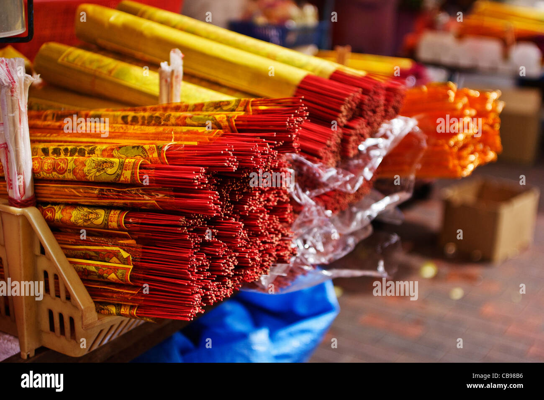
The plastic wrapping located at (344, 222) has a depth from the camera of 47.7 inches.
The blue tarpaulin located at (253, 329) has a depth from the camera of 52.6 inches.
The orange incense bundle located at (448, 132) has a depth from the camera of 49.6 inches.
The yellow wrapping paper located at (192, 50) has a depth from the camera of 47.9 inches.
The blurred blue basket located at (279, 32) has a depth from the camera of 81.1 inches.
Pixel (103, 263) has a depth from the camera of 39.0 inches.
